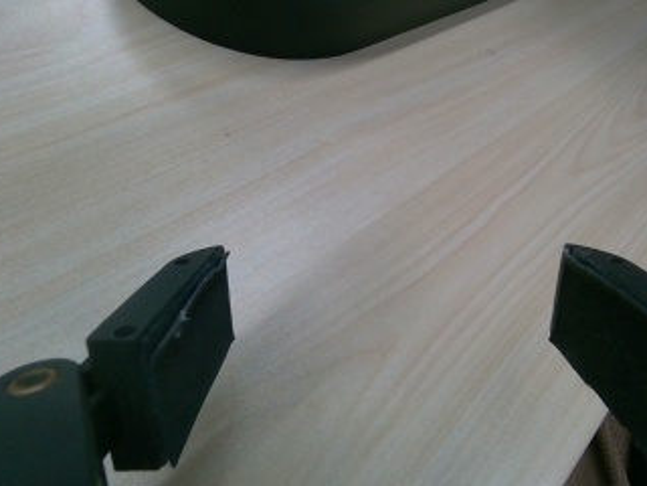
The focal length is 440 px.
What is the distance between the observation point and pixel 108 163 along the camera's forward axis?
151mm

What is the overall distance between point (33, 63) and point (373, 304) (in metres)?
0.147

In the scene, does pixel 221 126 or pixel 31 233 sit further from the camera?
pixel 221 126

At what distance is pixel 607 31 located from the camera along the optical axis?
28.4 cm

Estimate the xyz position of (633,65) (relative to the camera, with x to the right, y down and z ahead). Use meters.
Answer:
(0.203, -0.116, 0.273)

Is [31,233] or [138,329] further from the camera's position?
[31,233]

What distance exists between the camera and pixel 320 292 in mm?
148

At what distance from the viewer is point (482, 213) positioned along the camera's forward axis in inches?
7.15

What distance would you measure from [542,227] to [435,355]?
0.083 m

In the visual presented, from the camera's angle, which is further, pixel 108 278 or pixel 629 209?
pixel 629 209

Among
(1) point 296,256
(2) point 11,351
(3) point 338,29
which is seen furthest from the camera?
(3) point 338,29

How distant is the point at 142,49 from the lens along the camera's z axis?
0.578ft

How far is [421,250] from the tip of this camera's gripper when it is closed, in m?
0.057

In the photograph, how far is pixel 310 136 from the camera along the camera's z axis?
17.8cm

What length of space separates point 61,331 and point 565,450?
6.34 inches

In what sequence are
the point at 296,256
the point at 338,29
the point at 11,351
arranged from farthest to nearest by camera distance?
the point at 338,29 > the point at 296,256 > the point at 11,351

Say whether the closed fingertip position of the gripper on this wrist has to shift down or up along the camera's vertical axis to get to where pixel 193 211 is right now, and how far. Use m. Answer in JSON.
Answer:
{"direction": "up", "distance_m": 0.018}

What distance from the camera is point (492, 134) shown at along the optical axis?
0.676 ft

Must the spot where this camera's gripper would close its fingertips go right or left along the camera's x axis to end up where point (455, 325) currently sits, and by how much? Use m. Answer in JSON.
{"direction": "right", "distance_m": 0.031}

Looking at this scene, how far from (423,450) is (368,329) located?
4.1 centimetres

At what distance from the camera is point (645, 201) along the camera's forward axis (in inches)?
8.37

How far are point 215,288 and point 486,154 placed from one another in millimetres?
154

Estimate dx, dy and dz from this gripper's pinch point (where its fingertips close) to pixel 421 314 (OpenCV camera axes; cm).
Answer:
(1.8, 1.8, 4.1)

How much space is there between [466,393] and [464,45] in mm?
184

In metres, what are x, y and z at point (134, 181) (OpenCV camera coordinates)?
(-0.063, -0.021, 0.150)

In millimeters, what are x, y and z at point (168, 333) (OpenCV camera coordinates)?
(-24, 14, 71)

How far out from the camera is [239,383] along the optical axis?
0.423 feet
